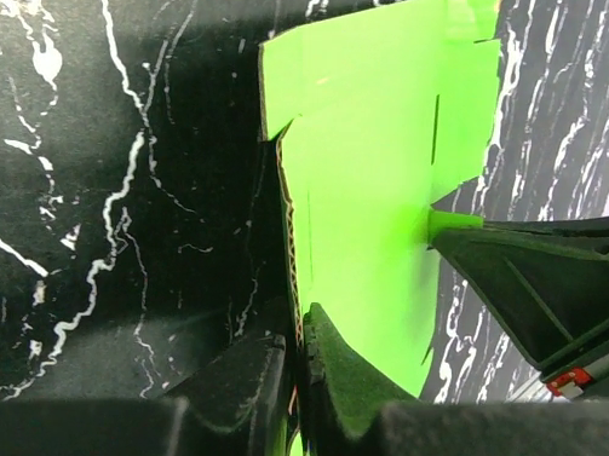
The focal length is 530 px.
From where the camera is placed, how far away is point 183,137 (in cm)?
14.7

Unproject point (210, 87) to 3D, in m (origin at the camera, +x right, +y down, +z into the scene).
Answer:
(-0.027, -0.039, 0.149)

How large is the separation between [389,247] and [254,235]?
0.08m

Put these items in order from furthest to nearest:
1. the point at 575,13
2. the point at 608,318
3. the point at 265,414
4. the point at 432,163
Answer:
the point at 575,13
the point at 432,163
the point at 608,318
the point at 265,414

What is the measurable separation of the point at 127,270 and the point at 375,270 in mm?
116

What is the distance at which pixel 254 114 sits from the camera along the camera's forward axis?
0.17 metres

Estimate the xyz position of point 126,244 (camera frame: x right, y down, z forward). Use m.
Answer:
(-0.049, 0.005, 0.142)

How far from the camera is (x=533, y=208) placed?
41.5 centimetres

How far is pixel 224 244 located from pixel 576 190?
1.455ft

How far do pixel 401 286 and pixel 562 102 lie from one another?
23.3cm

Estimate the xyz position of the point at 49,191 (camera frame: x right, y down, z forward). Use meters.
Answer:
(-0.060, -0.008, 0.123)

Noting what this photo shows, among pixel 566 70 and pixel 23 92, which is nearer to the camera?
pixel 23 92

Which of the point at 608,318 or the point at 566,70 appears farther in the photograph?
the point at 566,70

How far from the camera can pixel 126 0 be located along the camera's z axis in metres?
0.12

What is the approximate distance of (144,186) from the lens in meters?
0.14

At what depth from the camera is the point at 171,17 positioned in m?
0.13

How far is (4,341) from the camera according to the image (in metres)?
0.12

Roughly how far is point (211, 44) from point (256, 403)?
10.5 cm

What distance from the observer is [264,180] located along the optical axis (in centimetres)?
17.6

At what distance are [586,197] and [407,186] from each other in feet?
1.31

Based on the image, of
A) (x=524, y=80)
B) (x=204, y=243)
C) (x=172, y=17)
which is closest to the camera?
(x=172, y=17)

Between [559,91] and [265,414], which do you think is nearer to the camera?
[265,414]

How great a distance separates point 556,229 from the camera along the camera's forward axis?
24.4 centimetres
